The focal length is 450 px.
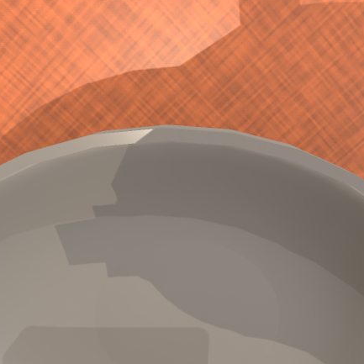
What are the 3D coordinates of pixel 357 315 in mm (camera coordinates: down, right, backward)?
(52, 69, -168)

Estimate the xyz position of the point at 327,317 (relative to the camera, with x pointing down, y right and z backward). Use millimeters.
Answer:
(55, 59, -177)

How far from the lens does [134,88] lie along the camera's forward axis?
15.8 centimetres

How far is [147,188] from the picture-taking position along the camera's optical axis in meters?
0.16

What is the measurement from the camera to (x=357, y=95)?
0.15 metres

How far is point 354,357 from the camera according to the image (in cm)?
17.5

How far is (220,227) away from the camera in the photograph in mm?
169

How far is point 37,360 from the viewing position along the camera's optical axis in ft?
0.62

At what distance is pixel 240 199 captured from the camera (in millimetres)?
159

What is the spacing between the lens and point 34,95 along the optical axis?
0.16 metres

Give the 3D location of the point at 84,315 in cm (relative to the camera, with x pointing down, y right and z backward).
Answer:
(5.5, -4.0, -18.8)

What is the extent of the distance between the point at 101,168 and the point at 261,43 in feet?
0.22

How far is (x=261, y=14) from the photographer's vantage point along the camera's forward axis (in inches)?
5.77
